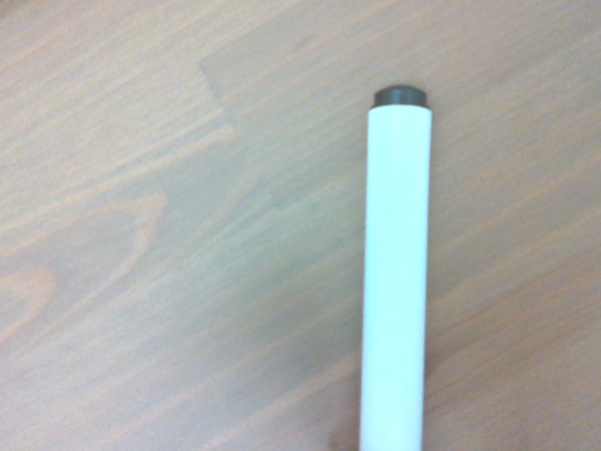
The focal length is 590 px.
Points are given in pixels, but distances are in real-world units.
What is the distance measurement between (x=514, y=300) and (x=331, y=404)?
0.174 ft

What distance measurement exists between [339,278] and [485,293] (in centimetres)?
3.7

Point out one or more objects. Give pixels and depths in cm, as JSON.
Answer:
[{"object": "marker", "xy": [395, 286], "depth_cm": 13.7}]

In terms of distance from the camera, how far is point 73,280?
0.519ft

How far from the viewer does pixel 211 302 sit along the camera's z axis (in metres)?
0.155

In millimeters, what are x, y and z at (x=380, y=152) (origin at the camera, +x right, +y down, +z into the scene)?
(19, -17, 137)

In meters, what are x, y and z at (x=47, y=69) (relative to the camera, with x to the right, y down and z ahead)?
(-0.068, -0.042, 0.161)

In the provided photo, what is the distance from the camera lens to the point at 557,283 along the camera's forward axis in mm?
146

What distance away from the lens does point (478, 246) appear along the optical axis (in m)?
0.148

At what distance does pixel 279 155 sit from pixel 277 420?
6.9 centimetres

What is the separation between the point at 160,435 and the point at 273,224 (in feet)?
0.205

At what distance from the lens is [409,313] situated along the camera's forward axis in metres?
0.137

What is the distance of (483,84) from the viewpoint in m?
0.150

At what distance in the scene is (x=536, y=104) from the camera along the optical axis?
14.8 cm

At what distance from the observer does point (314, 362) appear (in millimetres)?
152
